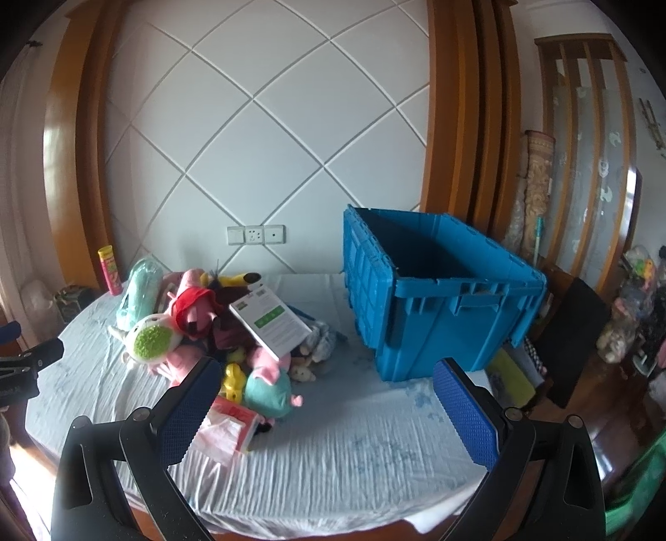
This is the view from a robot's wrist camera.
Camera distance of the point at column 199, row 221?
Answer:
96.1 centimeters
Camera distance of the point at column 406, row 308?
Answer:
43.0 centimeters
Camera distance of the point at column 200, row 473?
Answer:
32.8 centimeters
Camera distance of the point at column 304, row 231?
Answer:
105.5 centimeters
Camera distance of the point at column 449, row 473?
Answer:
35.2 centimeters
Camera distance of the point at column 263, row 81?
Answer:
74.0 centimeters
